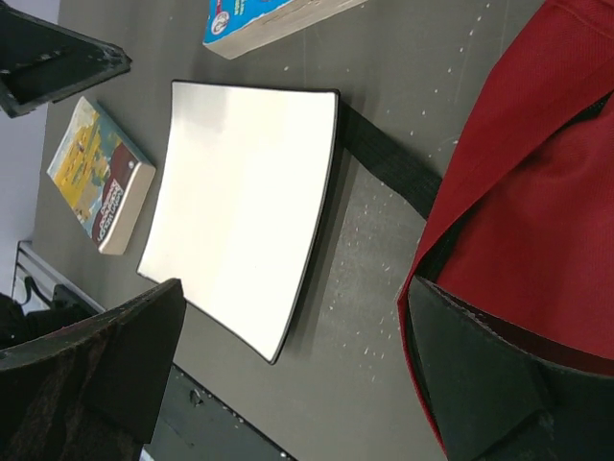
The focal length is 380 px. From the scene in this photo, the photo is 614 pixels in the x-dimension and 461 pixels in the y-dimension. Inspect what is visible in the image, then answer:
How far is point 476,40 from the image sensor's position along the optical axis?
23.3cm

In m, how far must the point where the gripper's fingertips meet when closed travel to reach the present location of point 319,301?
0.156

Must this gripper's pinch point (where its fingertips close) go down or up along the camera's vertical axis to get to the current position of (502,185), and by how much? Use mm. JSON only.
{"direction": "up", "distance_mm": 46}

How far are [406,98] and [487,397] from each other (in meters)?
0.219

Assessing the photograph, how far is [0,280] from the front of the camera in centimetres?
71.5

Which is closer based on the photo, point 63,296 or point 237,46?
point 237,46

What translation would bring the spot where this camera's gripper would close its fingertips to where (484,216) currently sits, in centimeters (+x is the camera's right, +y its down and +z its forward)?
(10.1, -3.0, 5.6)

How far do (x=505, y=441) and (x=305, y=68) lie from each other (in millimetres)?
300

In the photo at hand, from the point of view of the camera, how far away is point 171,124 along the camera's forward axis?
394 mm

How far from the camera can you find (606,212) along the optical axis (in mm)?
176

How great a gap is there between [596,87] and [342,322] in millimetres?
207

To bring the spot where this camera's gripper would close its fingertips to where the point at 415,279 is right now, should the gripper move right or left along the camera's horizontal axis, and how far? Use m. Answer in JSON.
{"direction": "right", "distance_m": 0.045}

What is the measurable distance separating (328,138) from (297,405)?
21.6cm

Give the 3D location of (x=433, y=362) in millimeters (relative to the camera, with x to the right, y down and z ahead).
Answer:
(41, 42, 123)

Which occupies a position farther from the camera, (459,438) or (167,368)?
(167,368)

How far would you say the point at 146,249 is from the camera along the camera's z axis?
41.5 centimetres

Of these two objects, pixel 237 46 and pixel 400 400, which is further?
pixel 237 46

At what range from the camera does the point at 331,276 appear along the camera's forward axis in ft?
0.965

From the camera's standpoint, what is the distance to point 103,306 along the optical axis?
1.695ft

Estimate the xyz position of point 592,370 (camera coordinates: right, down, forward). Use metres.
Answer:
(0.050, 0.024, 0.065)

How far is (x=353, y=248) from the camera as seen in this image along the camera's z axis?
283 mm

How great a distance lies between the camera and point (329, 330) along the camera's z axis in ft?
0.965

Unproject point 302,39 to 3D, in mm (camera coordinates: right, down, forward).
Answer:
(-4, -164, 316)

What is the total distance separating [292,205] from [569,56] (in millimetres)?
194

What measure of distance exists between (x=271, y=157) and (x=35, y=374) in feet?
0.870

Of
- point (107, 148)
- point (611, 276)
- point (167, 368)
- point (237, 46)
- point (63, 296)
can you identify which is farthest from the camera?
point (63, 296)

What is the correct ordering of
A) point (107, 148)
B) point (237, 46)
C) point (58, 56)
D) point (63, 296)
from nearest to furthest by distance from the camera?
point (58, 56)
point (237, 46)
point (107, 148)
point (63, 296)
